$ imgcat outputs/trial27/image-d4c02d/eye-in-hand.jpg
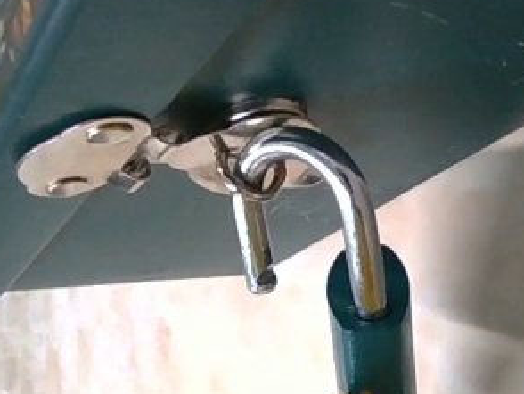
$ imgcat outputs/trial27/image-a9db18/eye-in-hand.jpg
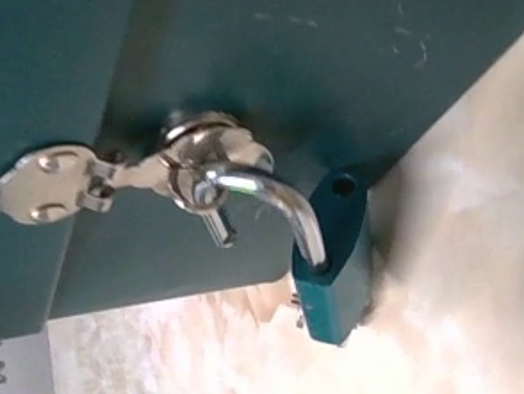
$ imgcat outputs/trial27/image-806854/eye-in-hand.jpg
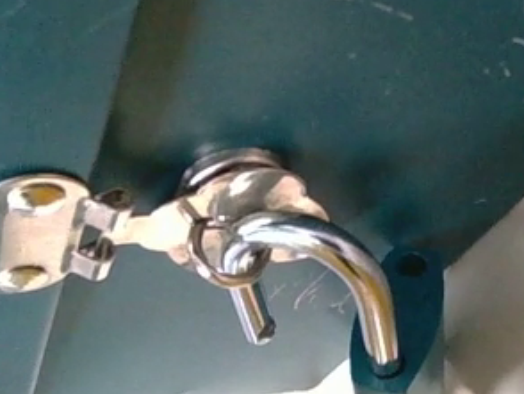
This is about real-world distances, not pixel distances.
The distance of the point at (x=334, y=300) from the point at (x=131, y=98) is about 6.3 cm.
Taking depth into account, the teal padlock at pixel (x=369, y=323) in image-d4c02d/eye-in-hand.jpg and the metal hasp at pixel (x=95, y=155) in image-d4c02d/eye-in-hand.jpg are 3.9 cm apart.
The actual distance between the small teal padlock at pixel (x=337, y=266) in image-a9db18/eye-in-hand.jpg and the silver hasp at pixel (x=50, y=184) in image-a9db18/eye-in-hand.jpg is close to 5.0 cm.
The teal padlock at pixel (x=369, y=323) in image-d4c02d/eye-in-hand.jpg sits 9.0 cm from the camera.
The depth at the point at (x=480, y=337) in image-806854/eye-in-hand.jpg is 10.5 cm.
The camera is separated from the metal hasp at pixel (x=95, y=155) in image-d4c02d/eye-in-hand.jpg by 8.3 cm.
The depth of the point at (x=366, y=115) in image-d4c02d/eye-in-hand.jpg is 9.4 cm.
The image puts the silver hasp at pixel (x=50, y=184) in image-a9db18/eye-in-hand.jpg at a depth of 9.9 cm.
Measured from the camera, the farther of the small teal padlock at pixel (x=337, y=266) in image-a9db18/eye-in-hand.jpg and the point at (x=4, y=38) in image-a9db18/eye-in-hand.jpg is the small teal padlock at pixel (x=337, y=266) in image-a9db18/eye-in-hand.jpg.
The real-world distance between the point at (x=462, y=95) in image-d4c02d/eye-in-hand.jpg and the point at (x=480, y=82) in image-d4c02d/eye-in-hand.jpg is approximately 0.4 cm.
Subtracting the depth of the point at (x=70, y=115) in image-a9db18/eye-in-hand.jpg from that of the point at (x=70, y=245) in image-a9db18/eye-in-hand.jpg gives 3.8 cm.
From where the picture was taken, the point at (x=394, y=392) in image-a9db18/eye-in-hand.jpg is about 14.5 cm away.
